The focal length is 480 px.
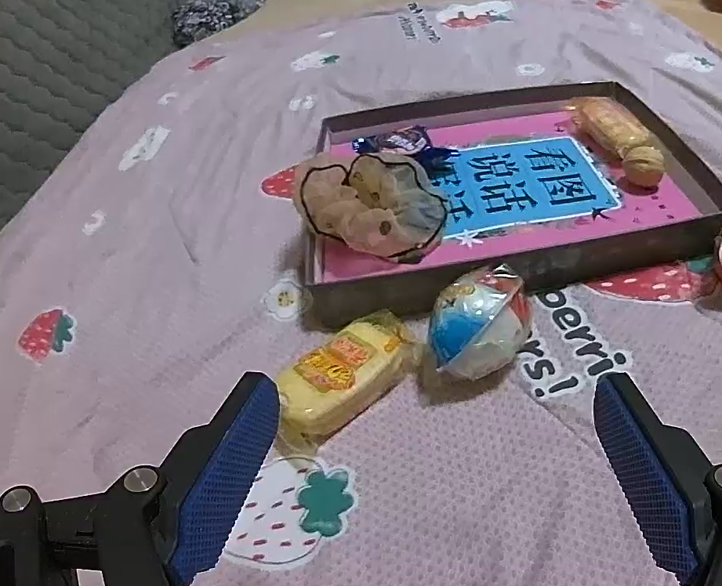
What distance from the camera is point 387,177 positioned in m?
0.349

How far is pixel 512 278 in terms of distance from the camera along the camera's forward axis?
252 mm

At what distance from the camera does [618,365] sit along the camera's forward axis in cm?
23.3

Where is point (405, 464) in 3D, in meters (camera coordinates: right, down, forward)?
(0.020, 0.084, 0.227)

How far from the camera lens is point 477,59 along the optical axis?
545 millimetres

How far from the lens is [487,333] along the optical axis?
0.234 m

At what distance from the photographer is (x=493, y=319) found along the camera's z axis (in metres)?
0.234

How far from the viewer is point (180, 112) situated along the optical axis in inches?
23.62

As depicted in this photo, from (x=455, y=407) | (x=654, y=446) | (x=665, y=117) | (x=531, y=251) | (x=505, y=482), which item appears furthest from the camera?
(x=665, y=117)

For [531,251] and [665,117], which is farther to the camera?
[665,117]

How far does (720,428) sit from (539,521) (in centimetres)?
10.3

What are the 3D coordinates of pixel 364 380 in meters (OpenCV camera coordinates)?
(0.001, 0.045, 0.247)

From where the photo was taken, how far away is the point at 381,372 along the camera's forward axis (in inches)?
9.96

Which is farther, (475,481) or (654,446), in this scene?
(475,481)

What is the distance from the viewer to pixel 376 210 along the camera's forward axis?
1.056 feet

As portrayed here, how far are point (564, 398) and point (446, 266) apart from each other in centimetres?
10.3

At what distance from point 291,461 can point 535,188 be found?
272mm

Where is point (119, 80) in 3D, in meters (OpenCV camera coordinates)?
(-0.522, -0.420, 0.851)

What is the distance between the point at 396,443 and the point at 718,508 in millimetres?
186

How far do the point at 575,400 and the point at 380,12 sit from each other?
0.806 m

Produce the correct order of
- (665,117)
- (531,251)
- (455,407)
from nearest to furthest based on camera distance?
(455,407) → (531,251) → (665,117)

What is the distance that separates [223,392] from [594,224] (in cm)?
27.4

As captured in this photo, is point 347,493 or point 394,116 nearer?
point 347,493
